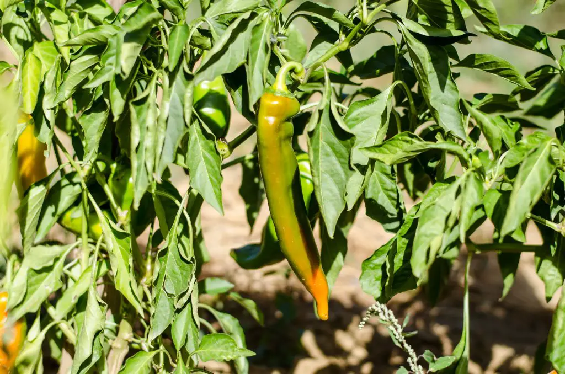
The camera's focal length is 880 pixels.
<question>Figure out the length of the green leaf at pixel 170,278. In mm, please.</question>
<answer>109 millimetres</answer>
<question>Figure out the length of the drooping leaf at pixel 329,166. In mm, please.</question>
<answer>92 millimetres</answer>
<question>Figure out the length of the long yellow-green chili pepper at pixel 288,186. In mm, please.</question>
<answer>182 millimetres</answer>
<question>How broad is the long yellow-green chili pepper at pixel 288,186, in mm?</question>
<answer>25 millimetres</answer>
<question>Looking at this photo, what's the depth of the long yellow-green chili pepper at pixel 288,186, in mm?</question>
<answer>644 millimetres</answer>
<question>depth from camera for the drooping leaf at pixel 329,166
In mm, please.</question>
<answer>600 millimetres</answer>
